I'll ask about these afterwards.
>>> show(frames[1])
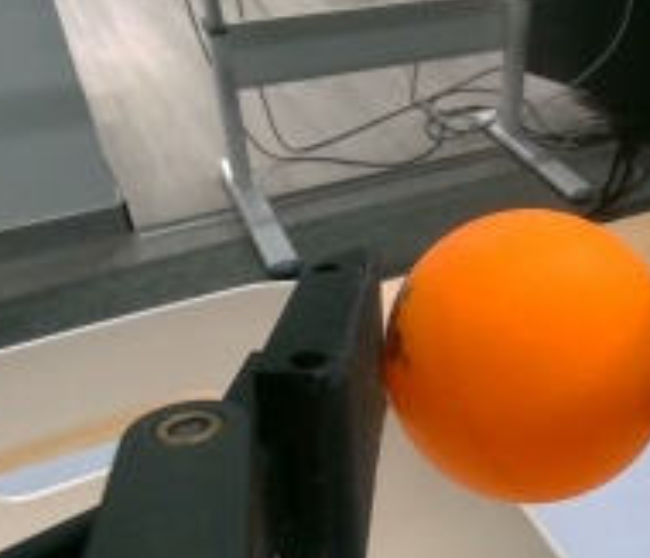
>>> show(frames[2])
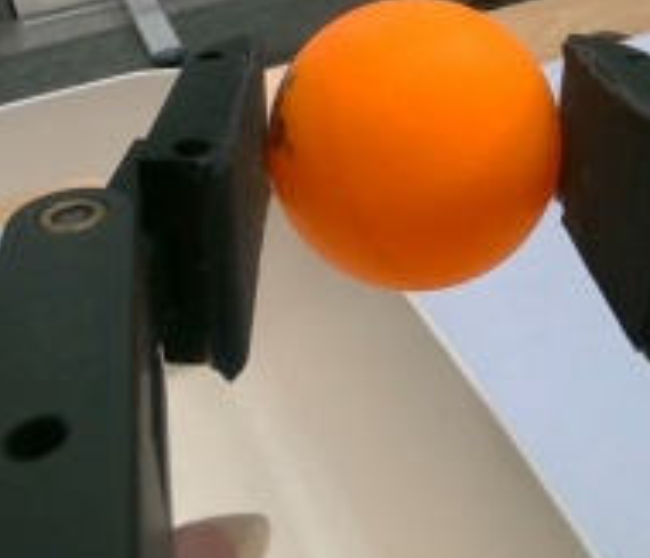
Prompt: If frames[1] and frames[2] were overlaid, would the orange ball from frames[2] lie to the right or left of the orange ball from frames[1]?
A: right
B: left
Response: B: left

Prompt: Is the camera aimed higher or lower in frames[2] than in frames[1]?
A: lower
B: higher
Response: A: lower

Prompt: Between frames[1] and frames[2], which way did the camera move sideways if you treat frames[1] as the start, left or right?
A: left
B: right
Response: B: right

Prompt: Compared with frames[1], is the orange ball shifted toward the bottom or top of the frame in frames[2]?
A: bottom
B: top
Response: B: top

